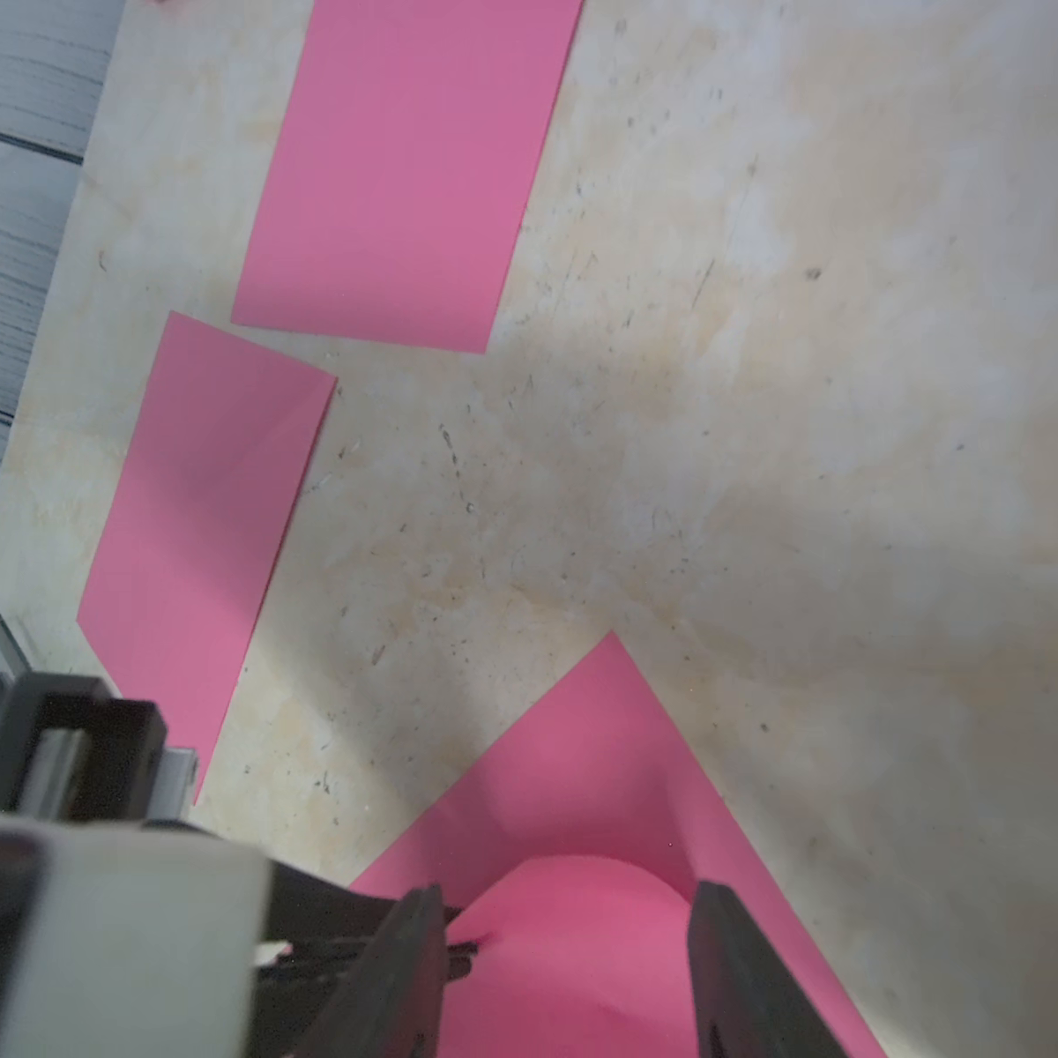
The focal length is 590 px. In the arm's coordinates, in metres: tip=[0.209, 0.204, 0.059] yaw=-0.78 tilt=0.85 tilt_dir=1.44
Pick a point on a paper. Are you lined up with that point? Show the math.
Paper: at (233, 402)
Going straight down, the gripper lands at: (698, 828)
Error right in the image ≈ -0.225 m
Error up in the image ≈ 0.148 m
Image right, in the arm's axes = (cos(yaw), sin(yaw)) = (cos(-0.78), sin(-0.78)) = (0.711, -0.703)
Image up, in the arm's axes = (-sin(yaw), cos(yaw)) = (0.703, 0.711)
Move = error right · image right + error up · image up = -0.225 · (0.711, -0.703) + 0.148 · (0.703, 0.711) = (-0.056, 0.263) m
New position = tip + move = (0.209, 0.204) + (-0.056, 0.263) = (0.153, 0.467) m
Distance to move = √((-0.056)² + 0.263²) = 0.269 m
Lined up (within 0.02 m)? 0.269 ≥ 0.02, so no
